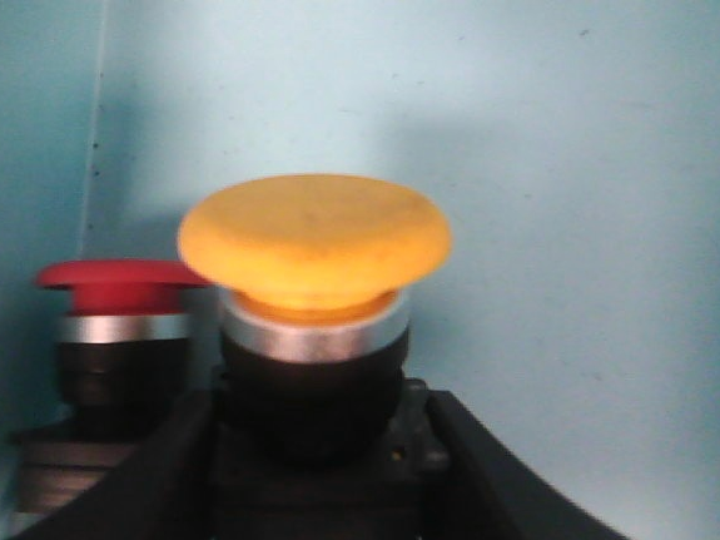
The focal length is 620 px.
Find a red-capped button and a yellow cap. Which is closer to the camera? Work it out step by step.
Red-capped button: pixel (108, 287), depth ≈ 13.3 cm
Yellow cap: pixel (314, 243), depth ≈ 9.5 cm
Comparison: 9.5 < 13.3
Closer: yellow cap
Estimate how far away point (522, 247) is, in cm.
16.9
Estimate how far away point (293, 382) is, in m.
0.095
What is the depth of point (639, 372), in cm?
16.3
